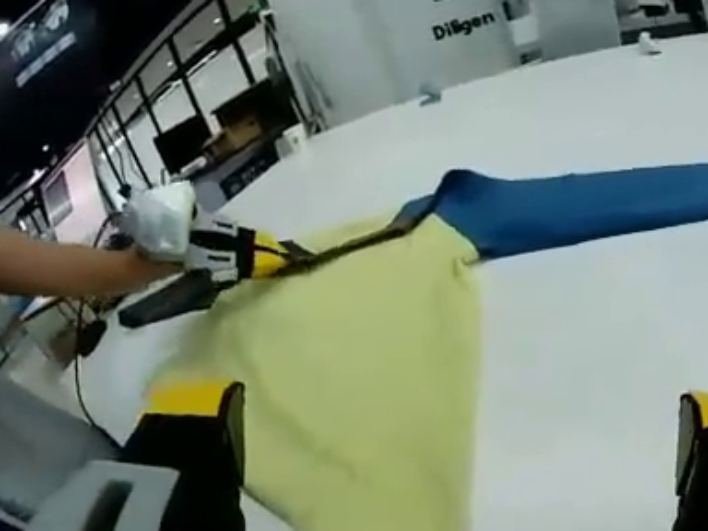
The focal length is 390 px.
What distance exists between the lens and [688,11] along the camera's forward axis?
1.124 m

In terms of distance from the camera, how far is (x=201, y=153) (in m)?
2.594

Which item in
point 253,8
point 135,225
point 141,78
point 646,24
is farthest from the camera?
point 141,78

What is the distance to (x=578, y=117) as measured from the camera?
18.88 inches

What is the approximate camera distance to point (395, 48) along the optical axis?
2605mm

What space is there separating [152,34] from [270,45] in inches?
99.98

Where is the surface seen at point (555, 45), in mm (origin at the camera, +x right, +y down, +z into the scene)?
(973, -1111, 1534)

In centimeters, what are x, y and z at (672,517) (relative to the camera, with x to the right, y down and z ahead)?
(12.2, 11.7, 9.8)

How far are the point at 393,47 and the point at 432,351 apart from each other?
2892 millimetres

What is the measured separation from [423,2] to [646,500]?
117.36 inches

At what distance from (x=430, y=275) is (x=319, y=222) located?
285 millimetres

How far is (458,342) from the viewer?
0.837 feet

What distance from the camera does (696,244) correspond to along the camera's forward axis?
199 mm

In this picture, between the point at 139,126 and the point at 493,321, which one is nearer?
the point at 493,321

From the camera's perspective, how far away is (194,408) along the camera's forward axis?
97mm

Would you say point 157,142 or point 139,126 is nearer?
point 157,142

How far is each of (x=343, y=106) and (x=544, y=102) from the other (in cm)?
241.7

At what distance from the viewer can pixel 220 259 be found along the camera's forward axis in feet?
1.436

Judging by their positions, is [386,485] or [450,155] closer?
[386,485]

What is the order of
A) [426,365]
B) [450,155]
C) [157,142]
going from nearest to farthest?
[426,365]
[450,155]
[157,142]

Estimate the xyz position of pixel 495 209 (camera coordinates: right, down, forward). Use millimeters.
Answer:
(140, -56, 368)

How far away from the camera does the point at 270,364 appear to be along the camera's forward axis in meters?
0.339

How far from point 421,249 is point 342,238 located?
0.136 metres
